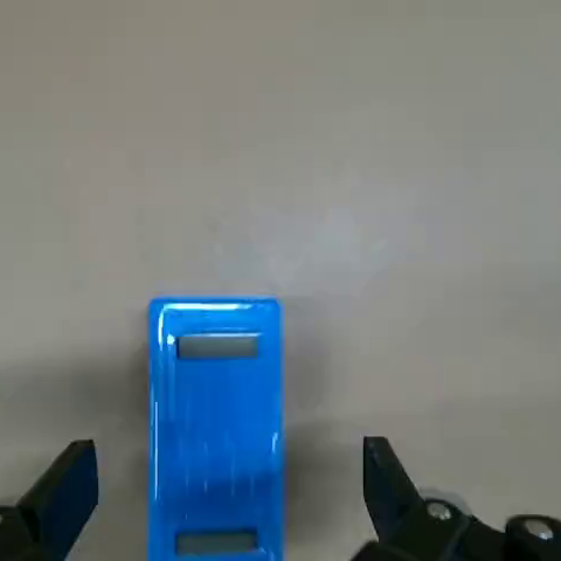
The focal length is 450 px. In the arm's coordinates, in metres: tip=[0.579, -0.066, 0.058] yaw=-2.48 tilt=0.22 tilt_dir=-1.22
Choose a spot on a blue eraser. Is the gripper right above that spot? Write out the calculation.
Blue eraser: at (216, 434)
Spot straight below the gripper: (233, 431)
Gap right in the picture ≈ -0.006 m
Gap up in the picture ≈ -0.001 m
Picture right, in the arm's axes = (cos(yaw), sin(yaw)) = (cos(-2.48), sin(-2.48)) = (-0.789, -0.614)
Picture up, in the arm's axes = (-sin(yaw), cos(yaw)) = (0.614, -0.789)
Move = gap right * picture right + gap up * picture up = -0.006 * (-0.789, -0.614) + (-0.001) * (0.614, -0.789) = (0.004, 0.004) m
Target = tip + move = (0.579, -0.066) + (0.004, 0.004) = (0.583, -0.062) m
Distance to move = sqrt(0.004^2 + 0.004^2) = 0.006 m
Lined up (within 0.02 m)? 0.006 < 0.02, so yes
